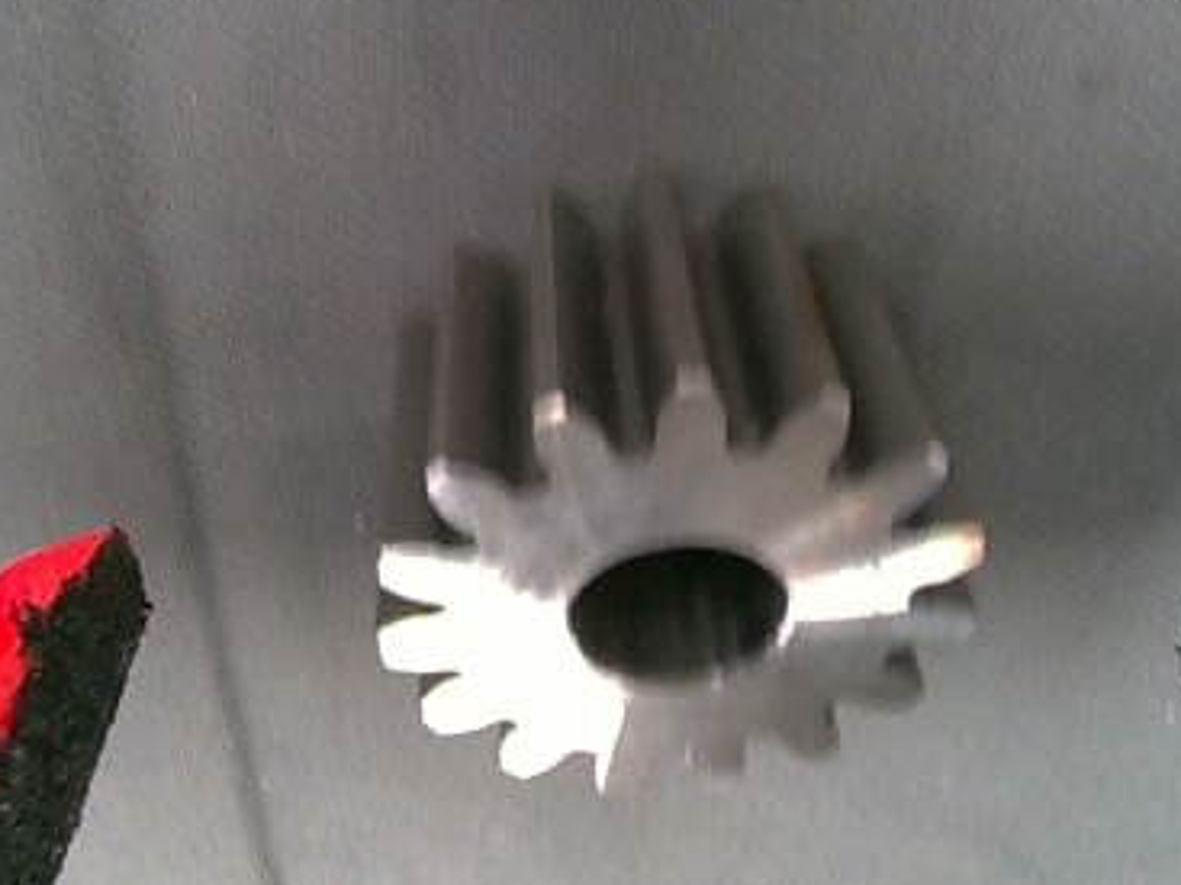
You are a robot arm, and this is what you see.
the gear at x=670, y=465 width estimate - 1.4 inches.
the gear at x=670, y=465 depth - 3.0 inches.
